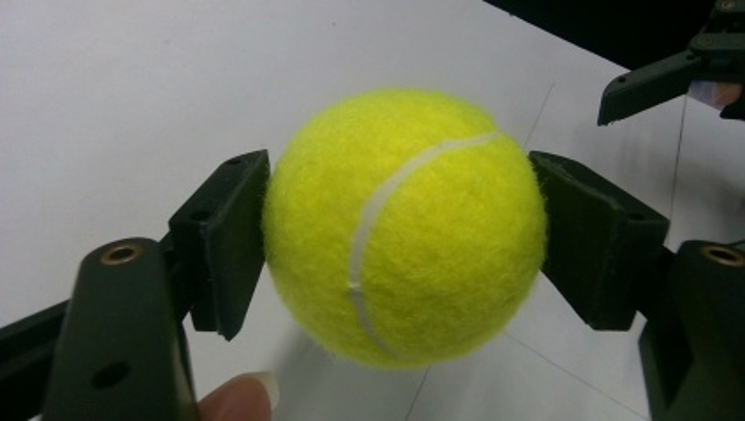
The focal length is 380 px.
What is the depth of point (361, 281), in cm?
7.9
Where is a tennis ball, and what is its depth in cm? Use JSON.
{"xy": [405, 223], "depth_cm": 7.6}
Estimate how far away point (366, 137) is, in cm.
8.2
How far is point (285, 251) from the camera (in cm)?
8.7
